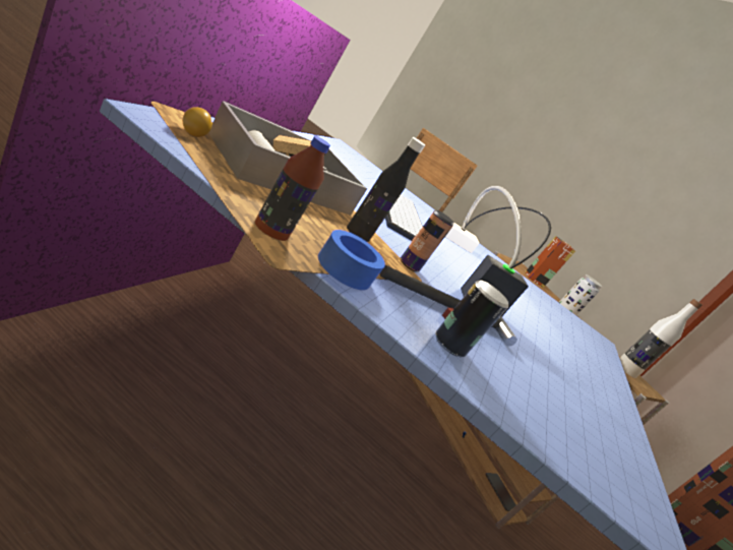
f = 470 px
the can at (471, 319) camera range: 77.3cm
nearer the camera, the point at (428, 267) or the ball at (196, 122): The ball at (196, 122)
range to the bottle at (384, 193): 96.2cm
